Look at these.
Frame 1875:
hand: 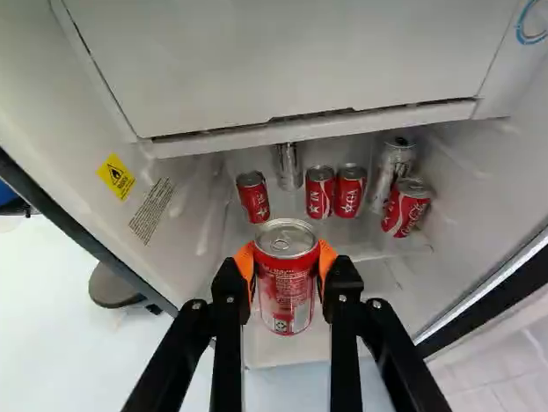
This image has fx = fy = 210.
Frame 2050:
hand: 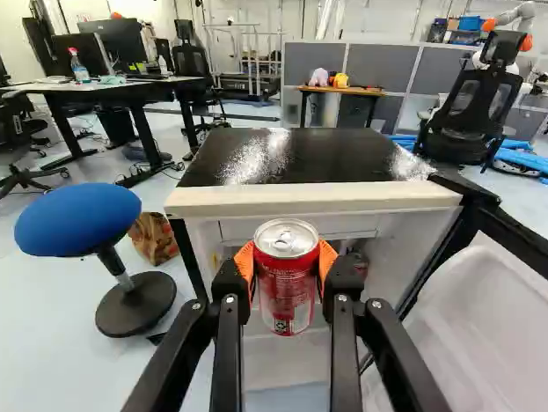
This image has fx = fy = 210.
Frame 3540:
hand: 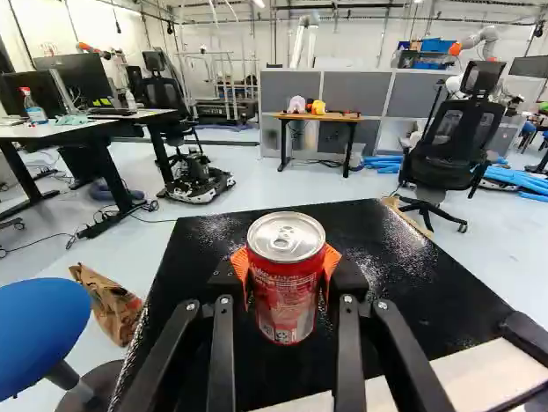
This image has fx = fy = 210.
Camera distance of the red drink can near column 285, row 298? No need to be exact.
about 15 cm
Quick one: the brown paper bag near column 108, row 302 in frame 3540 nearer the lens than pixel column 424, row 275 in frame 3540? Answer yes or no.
no
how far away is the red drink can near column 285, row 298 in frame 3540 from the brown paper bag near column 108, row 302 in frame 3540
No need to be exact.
about 111 cm
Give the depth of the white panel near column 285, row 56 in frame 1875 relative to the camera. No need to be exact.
about 16 cm
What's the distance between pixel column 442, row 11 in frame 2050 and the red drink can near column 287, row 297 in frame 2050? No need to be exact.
about 875 cm
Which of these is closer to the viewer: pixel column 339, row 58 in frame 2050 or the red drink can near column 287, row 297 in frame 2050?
the red drink can near column 287, row 297 in frame 2050
